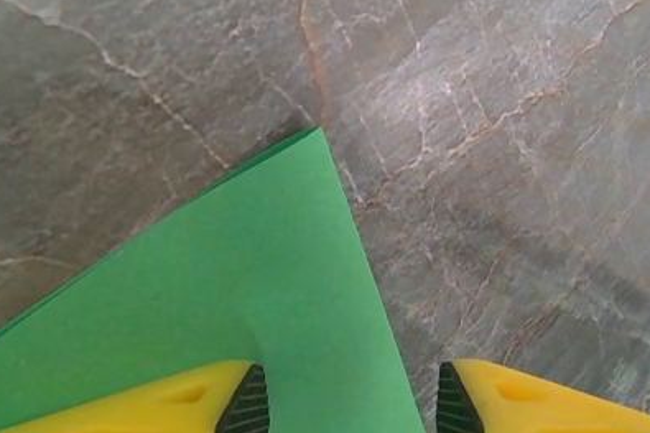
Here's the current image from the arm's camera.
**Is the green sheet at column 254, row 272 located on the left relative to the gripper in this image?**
yes

